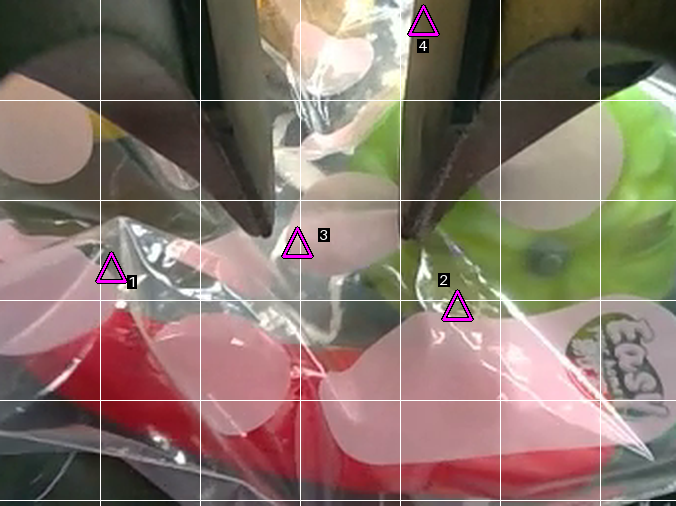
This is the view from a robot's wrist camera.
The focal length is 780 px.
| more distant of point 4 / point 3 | Point 3 |
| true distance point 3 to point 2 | 0.036 m |
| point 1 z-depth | 0.161 m |
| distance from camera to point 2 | 0.152 m |
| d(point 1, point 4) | 0.084 m |
